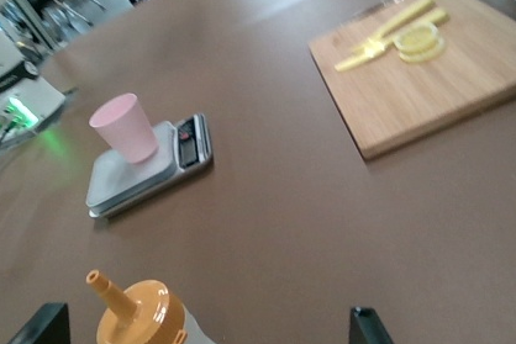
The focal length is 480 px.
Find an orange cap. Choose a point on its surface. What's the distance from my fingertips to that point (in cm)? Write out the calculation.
Where the fingertips would meet: pixel (213, 316), depth ≈ 16.4 cm
Orange cap: pixel (141, 324), depth ≈ 28.1 cm
Forward = object depth - fingertip depth = 28.1 - 16.4 = 11.7 cm
Right of the fingertips ≈ -5.0 cm
Down from the fingertips ≈ 4.8 cm
Total distance = sqrt(forward^2 + right^2 + down^2) = sqrt(11.7^2 + (-5.0)^2 + 4.8^2) = 13.6 cm
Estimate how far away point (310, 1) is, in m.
0.99
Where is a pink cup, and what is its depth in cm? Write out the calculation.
Position in the image: (120, 121)
Edges: (106, 104), (154, 152)
Span in pixels = sqrt((154 - 106)^2 + (152 - 104)^2) = 68 px
Physical span ≈ 10.0 cm
Distance from the camera = focal length * physical span / span in pixels = 480 * 10.0 / 68 = 70.6 cm
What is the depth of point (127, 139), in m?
0.68
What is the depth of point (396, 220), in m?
0.46
